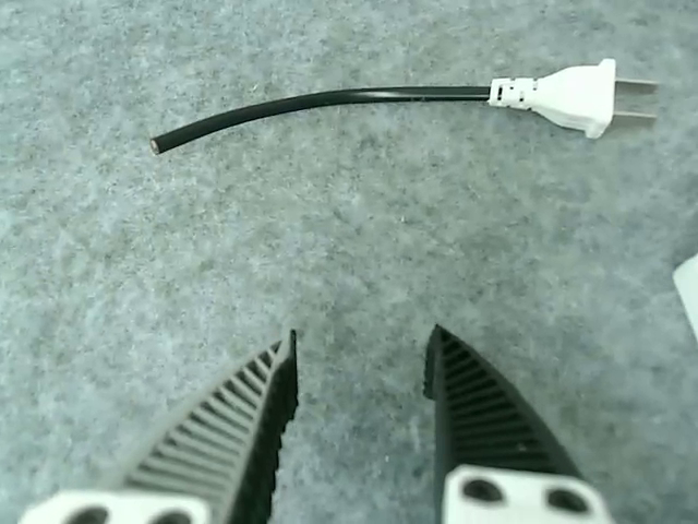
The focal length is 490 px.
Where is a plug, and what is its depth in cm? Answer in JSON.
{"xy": [575, 97], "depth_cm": 16.2}
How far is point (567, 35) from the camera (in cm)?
18.4
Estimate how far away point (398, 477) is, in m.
0.142
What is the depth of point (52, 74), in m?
0.211
